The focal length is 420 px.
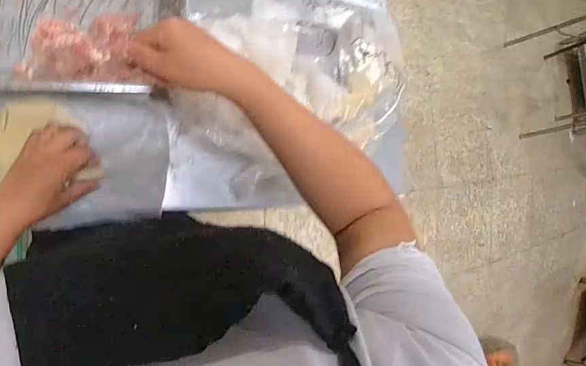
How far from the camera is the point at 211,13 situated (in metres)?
0.484

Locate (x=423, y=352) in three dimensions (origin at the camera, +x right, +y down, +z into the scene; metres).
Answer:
(0.087, 0.105, 0.236)

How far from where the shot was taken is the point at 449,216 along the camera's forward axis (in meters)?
1.809

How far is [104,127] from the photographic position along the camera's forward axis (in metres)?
0.475

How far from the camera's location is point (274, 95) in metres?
0.380

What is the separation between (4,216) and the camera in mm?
345

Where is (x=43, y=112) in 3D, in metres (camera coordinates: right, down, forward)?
(-0.300, -0.080, 0.434)

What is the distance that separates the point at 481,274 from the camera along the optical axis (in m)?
1.935

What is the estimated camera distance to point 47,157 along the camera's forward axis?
378 millimetres

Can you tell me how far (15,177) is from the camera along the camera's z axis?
35.9cm

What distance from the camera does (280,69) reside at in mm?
519
